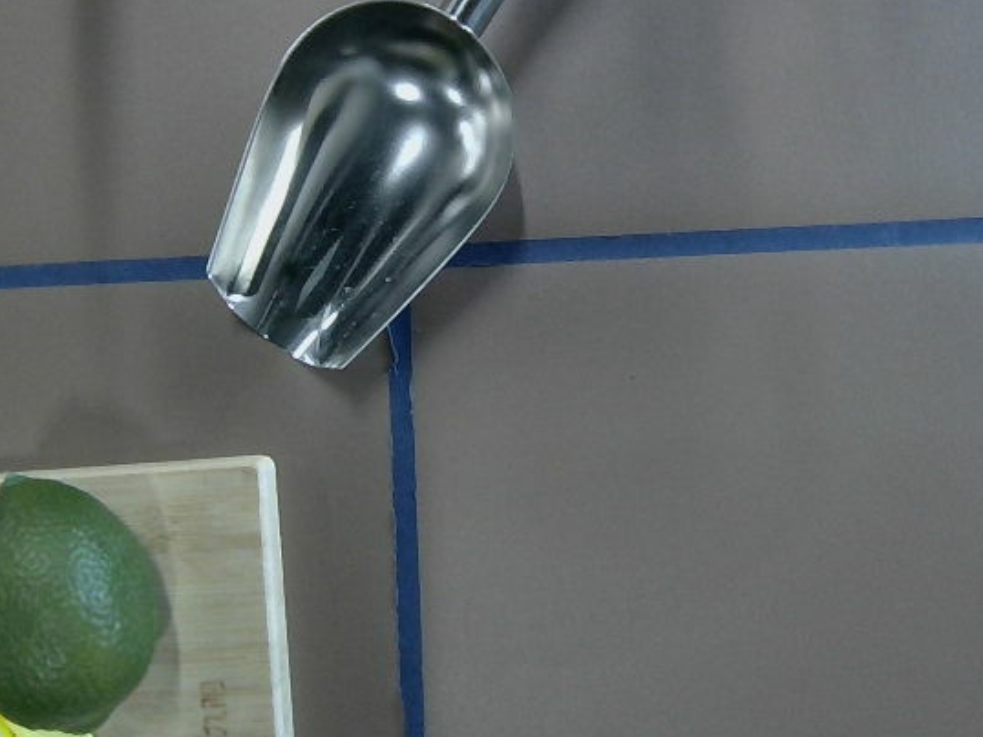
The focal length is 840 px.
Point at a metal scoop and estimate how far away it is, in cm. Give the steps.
Location: (377, 161)
Endpoints: (300, 38), (513, 144)
Span in pixels = √((513 - 300)² + (144 - 38)²) = 238 px
Physical span ≈ 9.0 cm
Depth = focal length × physical span / span in pixels = 840 × 9.0 / 238 = 31.8 cm
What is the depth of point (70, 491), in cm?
31.5
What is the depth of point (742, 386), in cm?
34.7
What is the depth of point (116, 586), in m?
0.301
